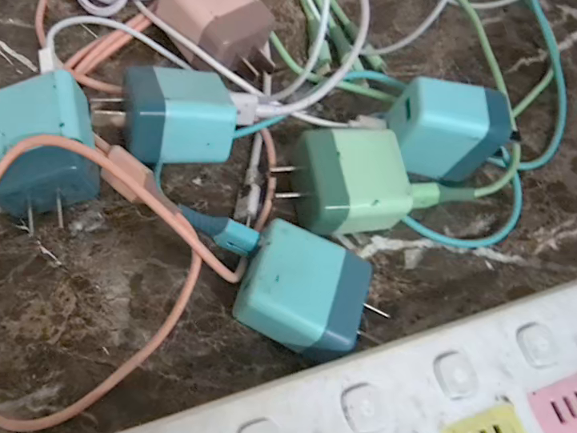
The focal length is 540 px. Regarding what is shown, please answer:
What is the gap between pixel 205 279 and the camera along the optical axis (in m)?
0.232

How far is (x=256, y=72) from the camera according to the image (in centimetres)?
28.0

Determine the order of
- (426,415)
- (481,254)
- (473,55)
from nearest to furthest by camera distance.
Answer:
(426,415)
(481,254)
(473,55)

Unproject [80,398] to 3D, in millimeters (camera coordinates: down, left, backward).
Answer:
(65, 79, -188)

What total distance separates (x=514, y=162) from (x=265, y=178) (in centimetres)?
12.9

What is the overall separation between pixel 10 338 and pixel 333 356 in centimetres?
12.9

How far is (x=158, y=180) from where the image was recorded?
23.3cm

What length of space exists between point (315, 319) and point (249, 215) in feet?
0.185

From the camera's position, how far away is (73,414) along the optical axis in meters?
0.185

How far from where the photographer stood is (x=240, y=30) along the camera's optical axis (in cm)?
27.0

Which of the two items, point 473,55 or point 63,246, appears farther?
point 473,55

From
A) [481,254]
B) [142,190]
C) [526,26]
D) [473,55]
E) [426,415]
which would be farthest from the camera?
[526,26]

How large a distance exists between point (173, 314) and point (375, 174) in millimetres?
110

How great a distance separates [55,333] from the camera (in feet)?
0.640

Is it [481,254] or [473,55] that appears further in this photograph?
[473,55]

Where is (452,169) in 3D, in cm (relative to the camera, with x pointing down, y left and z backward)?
(-1.9, -7.4, -28.9)

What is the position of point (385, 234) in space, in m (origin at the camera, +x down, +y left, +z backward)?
(0.009, -0.043, -0.279)

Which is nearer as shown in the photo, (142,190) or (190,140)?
(142,190)

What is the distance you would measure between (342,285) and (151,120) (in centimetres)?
9.9

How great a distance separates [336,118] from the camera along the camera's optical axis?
30.5 centimetres

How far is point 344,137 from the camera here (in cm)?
25.9

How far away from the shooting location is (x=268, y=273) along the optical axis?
212 millimetres

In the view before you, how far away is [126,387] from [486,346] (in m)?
0.143
